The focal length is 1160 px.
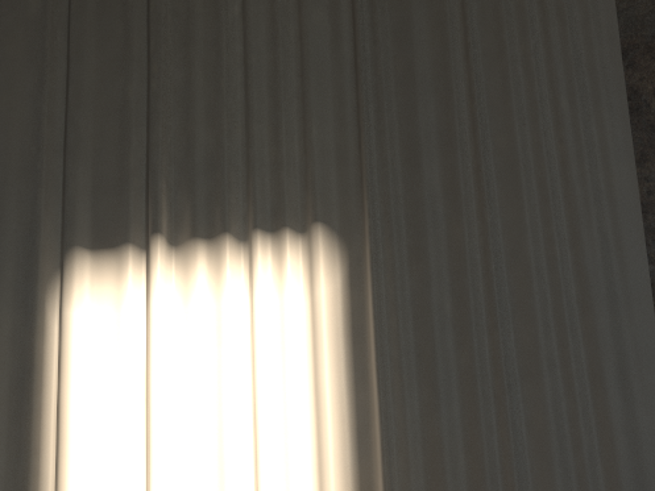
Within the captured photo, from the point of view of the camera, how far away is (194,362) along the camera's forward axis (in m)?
7.02

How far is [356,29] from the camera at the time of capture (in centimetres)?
773

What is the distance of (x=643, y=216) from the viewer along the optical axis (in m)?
7.14

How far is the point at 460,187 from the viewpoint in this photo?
7.20 metres

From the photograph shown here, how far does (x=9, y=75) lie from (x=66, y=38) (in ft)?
1.54

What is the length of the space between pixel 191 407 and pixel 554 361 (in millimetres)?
2155

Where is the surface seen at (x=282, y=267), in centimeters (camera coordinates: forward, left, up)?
(718, 28, -14)

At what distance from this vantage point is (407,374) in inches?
268

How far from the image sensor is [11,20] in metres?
8.24

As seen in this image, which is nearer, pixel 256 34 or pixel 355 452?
pixel 355 452

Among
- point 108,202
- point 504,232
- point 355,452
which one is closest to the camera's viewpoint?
point 355,452

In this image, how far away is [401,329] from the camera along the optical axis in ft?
22.7

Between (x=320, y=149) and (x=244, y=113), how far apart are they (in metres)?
0.62

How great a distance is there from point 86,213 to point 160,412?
1.49m

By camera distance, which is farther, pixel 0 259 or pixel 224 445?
pixel 0 259

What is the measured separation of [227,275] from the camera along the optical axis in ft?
23.6

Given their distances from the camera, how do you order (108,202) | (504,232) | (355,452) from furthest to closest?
(108,202) → (504,232) → (355,452)

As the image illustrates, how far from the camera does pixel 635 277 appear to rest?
22.4 ft

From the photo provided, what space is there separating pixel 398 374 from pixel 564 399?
3.15 feet

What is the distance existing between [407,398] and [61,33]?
3595 mm

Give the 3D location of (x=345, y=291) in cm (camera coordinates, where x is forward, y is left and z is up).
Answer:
(710, -11, -28)

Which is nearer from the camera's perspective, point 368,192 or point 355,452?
point 355,452

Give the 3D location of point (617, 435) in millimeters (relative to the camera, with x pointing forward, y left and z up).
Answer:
(6447, -1616, -1058)
